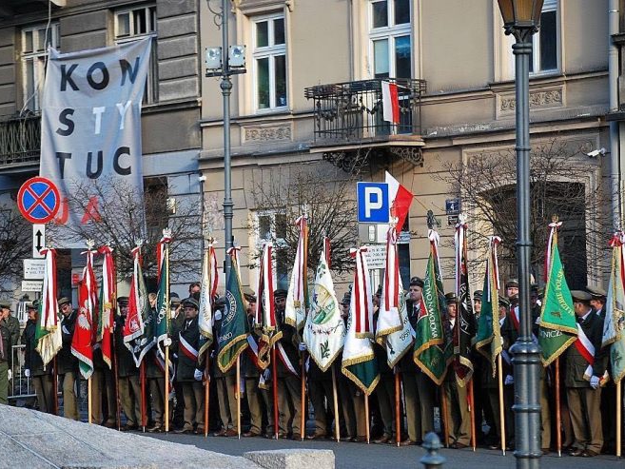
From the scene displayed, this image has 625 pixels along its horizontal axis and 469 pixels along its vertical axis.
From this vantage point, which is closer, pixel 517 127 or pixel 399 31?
pixel 517 127

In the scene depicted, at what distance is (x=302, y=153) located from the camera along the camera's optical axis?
27546mm

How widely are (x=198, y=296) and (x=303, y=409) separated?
3660 mm

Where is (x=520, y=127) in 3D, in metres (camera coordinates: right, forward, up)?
(1.67, 11.68, 0.86)

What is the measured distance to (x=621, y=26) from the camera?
2351 centimetres

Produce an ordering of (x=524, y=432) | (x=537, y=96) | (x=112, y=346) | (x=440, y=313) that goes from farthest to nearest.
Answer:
(x=537, y=96) → (x=112, y=346) → (x=440, y=313) → (x=524, y=432)

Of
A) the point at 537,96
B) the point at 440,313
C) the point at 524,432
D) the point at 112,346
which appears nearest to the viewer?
the point at 524,432

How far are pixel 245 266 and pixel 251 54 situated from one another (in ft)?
13.9

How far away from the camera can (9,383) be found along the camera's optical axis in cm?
2288

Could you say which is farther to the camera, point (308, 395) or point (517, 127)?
point (308, 395)

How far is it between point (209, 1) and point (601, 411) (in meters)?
15.3

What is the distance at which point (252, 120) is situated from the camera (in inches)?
1124

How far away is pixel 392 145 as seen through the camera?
2564cm

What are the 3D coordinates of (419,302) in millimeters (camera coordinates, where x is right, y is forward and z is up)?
(1271, 17199, -799)

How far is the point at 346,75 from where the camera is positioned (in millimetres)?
27178

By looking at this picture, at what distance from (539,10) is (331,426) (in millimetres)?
8300

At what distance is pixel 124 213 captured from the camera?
92.8 feet

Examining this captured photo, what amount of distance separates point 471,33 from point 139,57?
7.62 m

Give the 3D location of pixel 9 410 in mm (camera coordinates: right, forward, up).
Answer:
(-2587, 12408, -1505)

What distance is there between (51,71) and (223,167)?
4.73m

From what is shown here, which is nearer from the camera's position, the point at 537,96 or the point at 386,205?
the point at 386,205

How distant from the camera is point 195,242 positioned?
2859 cm

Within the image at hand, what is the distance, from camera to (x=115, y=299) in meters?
20.7
